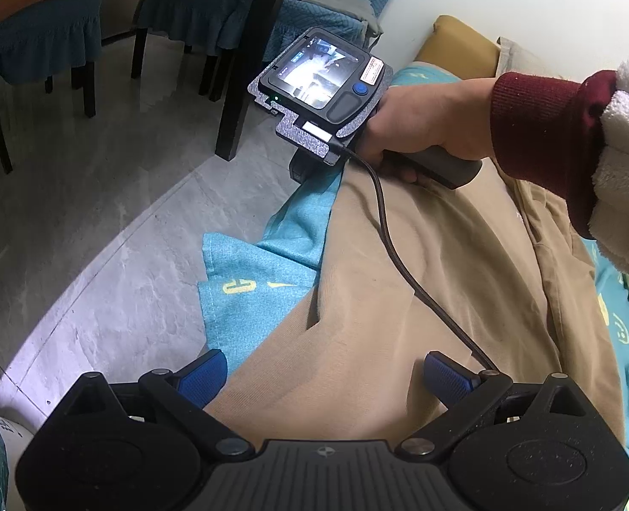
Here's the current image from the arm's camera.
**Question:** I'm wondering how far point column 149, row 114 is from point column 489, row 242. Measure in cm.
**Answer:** roughly 95.5 cm

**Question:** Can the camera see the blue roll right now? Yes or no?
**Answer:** no

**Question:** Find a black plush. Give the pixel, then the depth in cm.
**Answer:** black plush not visible

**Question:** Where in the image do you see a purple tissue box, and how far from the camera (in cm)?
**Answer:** no purple tissue box visible

